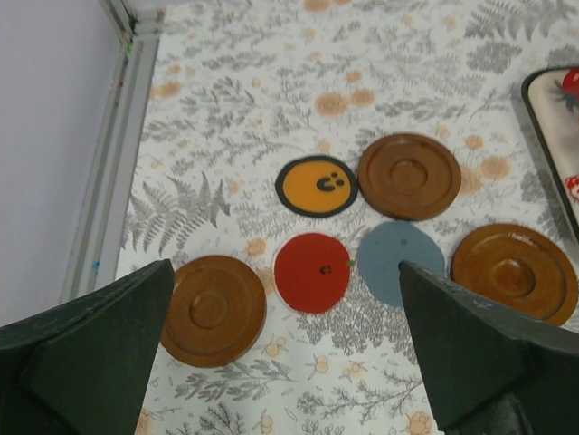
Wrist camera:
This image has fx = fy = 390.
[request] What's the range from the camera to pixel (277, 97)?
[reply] 50.6 centimetres
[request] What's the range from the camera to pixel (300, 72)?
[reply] 52.2 centimetres
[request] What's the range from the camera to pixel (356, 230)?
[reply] 40.7 centimetres
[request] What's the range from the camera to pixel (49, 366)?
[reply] 7.3 centimetres
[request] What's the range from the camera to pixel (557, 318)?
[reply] 33.6 centimetres
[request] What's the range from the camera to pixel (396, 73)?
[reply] 50.3 centimetres
